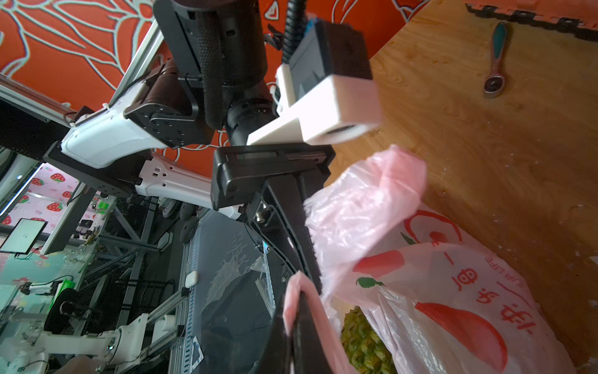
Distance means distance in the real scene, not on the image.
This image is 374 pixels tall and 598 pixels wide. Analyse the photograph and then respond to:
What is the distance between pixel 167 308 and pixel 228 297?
365 millimetres

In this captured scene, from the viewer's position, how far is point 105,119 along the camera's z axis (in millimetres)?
252

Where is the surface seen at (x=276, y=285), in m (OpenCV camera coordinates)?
(-0.038, 0.227, 0.496)

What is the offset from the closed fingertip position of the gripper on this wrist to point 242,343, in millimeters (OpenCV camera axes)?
(-121, 308, 405)

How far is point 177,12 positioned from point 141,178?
0.283m

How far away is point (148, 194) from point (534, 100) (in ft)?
2.087

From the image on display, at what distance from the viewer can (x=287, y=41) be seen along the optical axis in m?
0.110

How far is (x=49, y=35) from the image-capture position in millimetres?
459

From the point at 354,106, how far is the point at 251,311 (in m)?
0.559

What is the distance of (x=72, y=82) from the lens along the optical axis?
0.522 m

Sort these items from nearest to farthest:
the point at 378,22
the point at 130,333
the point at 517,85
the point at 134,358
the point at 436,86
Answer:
the point at 517,85, the point at 436,86, the point at 378,22, the point at 134,358, the point at 130,333

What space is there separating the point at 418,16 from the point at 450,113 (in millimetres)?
323

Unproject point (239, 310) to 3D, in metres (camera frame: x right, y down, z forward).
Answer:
(-0.139, 0.314, 0.548)

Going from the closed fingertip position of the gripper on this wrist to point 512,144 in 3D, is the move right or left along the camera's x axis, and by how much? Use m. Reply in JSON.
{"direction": "right", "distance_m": 0.330}

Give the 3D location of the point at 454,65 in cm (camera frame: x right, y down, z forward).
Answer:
(33.0, -22.1, 42.5)

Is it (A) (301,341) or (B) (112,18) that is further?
(B) (112,18)

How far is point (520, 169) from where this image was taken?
0.297m

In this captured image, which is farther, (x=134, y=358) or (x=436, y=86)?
(x=134, y=358)

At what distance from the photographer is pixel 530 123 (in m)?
0.309

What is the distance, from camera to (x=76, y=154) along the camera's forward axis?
289 millimetres

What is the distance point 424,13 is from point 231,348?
92.6cm

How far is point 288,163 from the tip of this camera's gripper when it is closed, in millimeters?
85

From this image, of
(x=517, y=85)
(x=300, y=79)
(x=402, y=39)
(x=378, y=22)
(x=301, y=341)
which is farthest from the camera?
(x=378, y=22)

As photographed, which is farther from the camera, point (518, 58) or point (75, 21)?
point (75, 21)

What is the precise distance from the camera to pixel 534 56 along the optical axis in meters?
0.340

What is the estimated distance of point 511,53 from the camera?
1.193 feet

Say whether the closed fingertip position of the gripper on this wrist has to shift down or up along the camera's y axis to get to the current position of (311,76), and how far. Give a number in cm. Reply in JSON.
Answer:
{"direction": "up", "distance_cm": 9.5}
